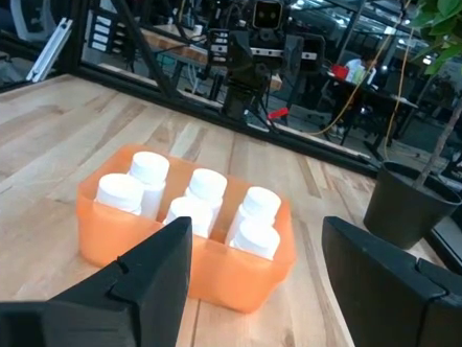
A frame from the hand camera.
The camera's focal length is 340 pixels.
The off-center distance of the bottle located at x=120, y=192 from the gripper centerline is 9.7 cm left.
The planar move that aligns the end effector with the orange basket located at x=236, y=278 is 0.8 cm left and 11.4 cm down.
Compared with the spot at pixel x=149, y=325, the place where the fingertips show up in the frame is higher.
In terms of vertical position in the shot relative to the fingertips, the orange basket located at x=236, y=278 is further down.
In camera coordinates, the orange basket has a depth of 27.2 cm.
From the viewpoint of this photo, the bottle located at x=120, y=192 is 26.0 cm away.
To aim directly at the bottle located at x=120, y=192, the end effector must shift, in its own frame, down.
